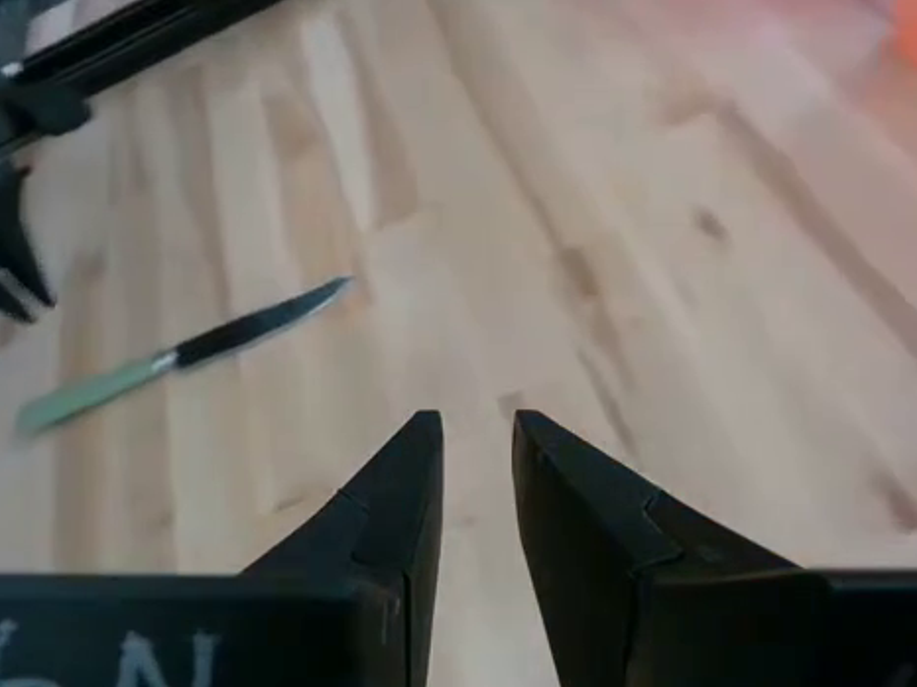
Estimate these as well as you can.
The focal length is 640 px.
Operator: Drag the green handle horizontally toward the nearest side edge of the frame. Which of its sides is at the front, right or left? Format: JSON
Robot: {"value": "left"}
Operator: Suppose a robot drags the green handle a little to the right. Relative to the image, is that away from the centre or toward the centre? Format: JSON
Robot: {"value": "toward the centre"}
